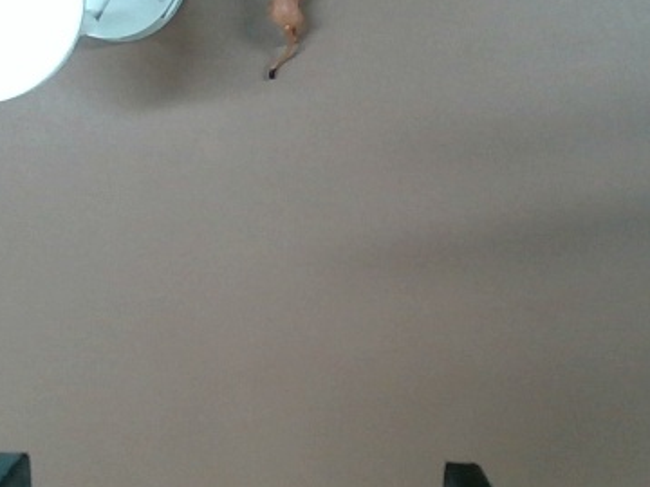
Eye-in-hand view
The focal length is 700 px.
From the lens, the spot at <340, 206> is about 61.3cm away.
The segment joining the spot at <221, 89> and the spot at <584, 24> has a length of 30.6cm.
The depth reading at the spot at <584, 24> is 59.0cm.
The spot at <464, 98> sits 59.8cm from the camera.
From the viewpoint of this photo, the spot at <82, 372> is 63.6cm away.
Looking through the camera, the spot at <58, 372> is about 63.5cm away.
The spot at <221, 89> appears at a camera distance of 58.7cm.
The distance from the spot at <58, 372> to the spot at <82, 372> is 2.2cm.
